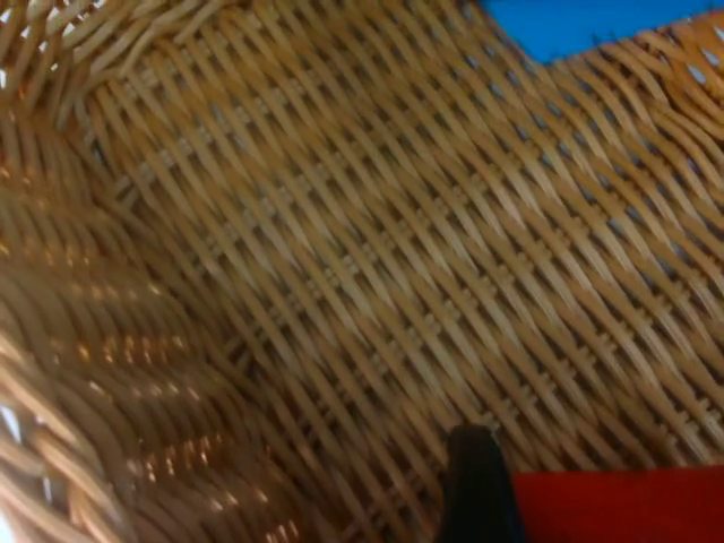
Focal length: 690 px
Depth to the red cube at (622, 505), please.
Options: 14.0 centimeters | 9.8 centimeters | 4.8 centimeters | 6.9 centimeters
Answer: 14.0 centimeters
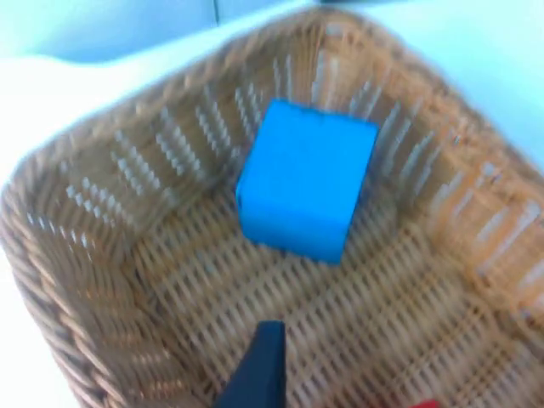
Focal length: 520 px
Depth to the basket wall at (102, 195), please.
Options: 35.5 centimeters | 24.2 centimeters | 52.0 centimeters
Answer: 24.2 centimeters
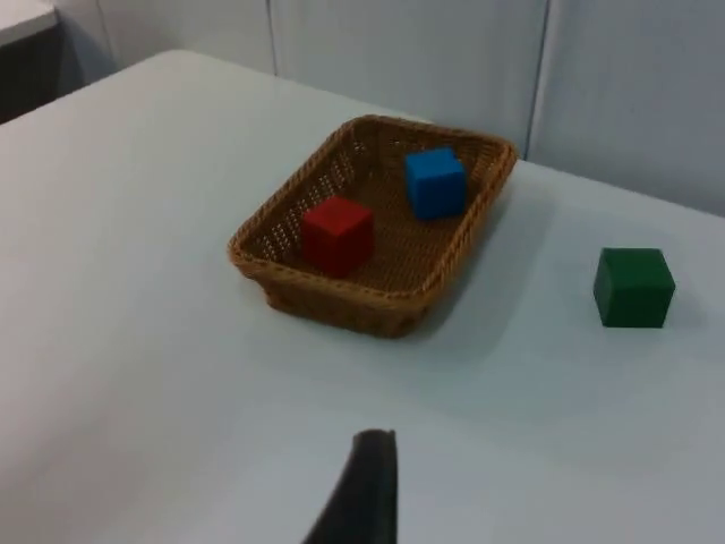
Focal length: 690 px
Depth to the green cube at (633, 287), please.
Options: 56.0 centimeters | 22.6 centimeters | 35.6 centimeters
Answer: 56.0 centimeters
